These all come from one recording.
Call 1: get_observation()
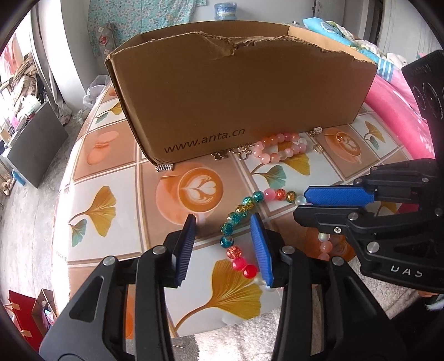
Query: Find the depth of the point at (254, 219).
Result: 11.3 centimetres
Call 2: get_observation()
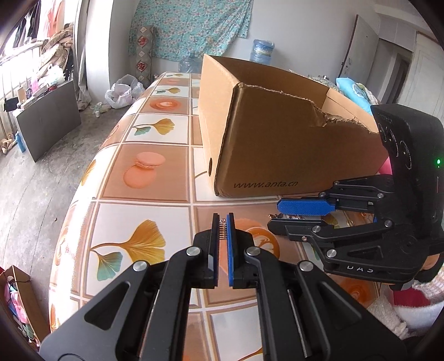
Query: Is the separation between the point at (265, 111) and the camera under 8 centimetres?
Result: no
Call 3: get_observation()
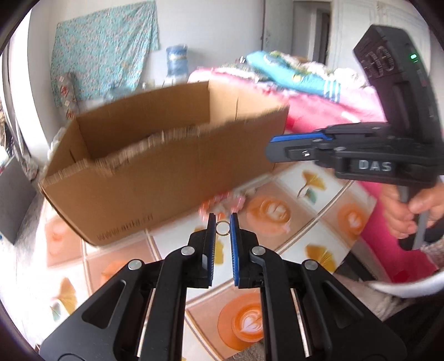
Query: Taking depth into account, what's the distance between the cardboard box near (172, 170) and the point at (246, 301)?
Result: 15.1 centimetres
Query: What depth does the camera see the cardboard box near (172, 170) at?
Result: 16.1 centimetres
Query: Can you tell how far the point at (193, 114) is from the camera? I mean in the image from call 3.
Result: 37.4 centimetres
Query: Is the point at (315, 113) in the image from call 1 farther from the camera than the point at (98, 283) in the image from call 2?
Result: yes
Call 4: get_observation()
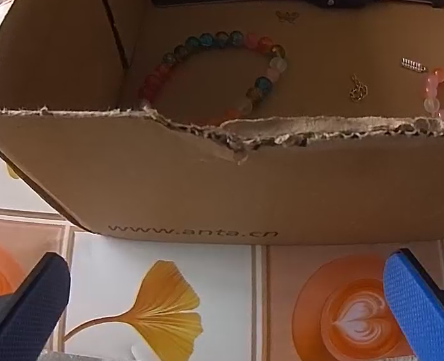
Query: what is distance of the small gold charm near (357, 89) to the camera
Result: 22.9 centimetres
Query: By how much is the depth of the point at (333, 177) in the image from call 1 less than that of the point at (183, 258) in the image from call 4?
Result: 3.8 centimetres
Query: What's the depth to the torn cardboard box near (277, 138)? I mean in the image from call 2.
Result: 12.9 centimetres
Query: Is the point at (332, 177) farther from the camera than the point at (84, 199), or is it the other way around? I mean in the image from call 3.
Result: the point at (332, 177)
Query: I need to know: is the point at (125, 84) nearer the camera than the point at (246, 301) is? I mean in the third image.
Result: no
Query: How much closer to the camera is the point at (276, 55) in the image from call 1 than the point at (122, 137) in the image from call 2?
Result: 11.9 centimetres
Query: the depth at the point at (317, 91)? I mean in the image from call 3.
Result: 61.0 centimetres
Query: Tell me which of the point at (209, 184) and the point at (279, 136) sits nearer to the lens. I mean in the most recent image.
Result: the point at (279, 136)
